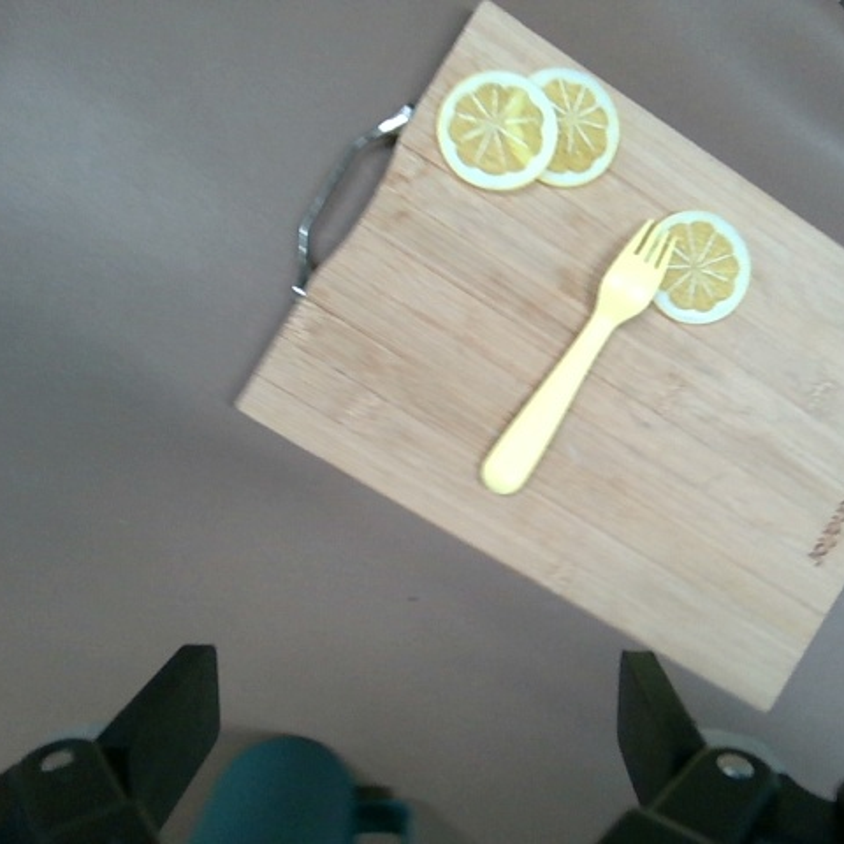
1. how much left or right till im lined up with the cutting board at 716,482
I'd say 5.7 in right.
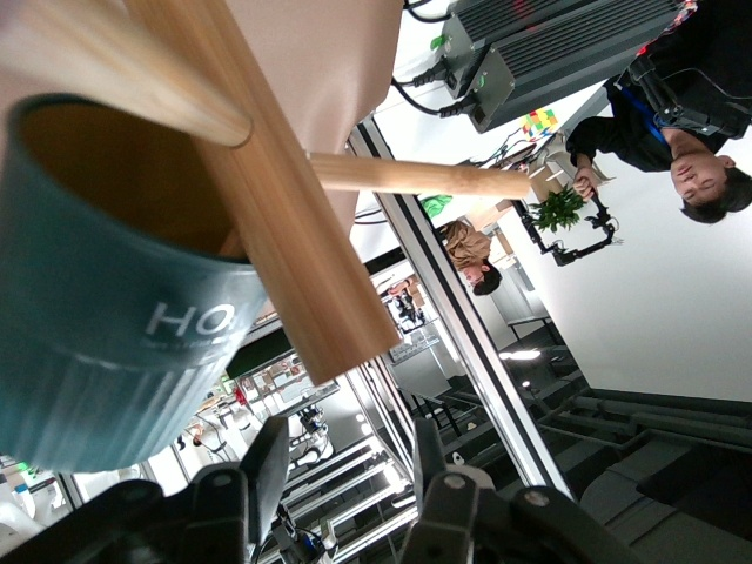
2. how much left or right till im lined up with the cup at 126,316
I'd say 1.9 in left.
